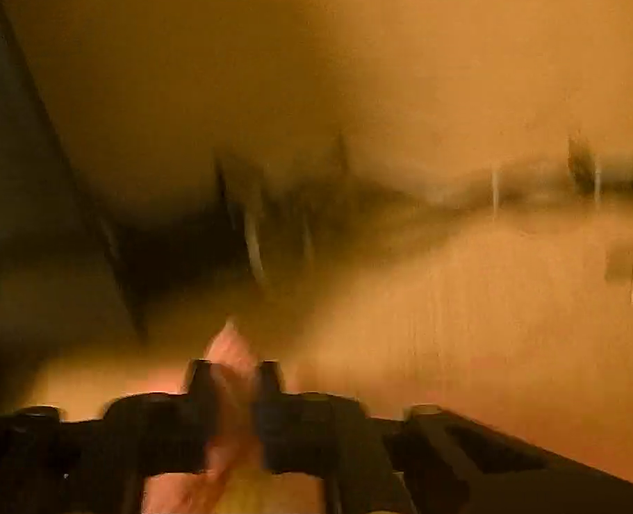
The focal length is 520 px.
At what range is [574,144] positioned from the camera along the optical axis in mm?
345

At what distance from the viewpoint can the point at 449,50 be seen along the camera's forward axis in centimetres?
32.6

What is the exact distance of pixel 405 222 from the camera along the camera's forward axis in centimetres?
37.7

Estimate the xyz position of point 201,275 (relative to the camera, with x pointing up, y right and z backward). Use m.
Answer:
(-0.014, -0.088, -0.391)

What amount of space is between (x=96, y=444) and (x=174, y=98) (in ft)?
1.14

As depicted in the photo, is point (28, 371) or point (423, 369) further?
point (28, 371)

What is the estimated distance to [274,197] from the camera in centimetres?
38.9

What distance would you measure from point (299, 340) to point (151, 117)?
213 mm

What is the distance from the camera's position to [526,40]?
1.020ft

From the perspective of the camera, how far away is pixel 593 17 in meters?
0.29

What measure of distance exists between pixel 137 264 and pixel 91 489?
14.11 inches

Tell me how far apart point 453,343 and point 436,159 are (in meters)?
0.15

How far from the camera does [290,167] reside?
1.266 feet

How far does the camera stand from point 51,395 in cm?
33.9

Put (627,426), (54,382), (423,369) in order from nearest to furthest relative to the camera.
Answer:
(627,426)
(423,369)
(54,382)

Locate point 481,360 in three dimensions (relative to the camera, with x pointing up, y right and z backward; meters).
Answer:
(-0.056, 0.091, -0.271)

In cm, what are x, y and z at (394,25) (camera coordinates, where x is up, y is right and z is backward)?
(15.4, 5.6, -32.2)

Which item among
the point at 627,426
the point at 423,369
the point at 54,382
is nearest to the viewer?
the point at 627,426

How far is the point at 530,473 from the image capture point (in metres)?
0.07

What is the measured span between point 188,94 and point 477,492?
364 millimetres

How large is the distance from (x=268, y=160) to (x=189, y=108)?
7.4 centimetres

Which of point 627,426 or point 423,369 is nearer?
point 627,426

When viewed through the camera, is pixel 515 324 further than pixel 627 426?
Yes
